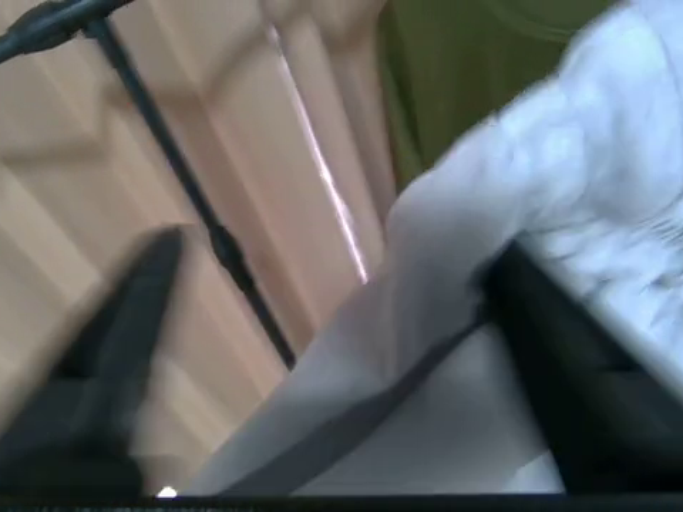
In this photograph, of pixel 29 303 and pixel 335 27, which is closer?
pixel 335 27

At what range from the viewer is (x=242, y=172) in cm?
73.8

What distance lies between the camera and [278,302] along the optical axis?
91.1 cm

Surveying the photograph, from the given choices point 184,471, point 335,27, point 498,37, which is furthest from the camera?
point 184,471

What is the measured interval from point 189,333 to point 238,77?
0.498 m

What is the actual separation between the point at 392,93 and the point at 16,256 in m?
0.641

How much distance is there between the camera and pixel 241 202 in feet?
2.515

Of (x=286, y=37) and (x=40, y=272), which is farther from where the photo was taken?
(x=40, y=272)

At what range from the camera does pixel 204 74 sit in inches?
24.47

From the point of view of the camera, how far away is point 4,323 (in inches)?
29.15

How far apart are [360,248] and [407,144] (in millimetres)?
202

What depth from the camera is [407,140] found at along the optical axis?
698mm

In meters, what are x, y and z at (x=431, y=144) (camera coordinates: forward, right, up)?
(0.678, 0.124, 0.159)

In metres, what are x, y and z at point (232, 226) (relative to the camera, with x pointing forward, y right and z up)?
(0.769, -0.185, 0.050)

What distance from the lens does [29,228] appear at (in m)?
0.650

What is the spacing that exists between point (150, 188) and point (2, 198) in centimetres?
20.4

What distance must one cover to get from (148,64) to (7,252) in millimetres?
394

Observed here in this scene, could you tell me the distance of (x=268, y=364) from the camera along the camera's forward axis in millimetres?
984

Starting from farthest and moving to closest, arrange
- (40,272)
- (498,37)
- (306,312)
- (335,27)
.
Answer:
(306,312) > (40,272) > (335,27) > (498,37)

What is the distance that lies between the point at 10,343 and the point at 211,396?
401 mm

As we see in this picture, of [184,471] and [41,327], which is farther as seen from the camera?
[184,471]

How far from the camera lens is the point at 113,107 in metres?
0.569

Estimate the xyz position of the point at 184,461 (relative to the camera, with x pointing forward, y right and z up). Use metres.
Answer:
(1.148, -0.402, -0.523)
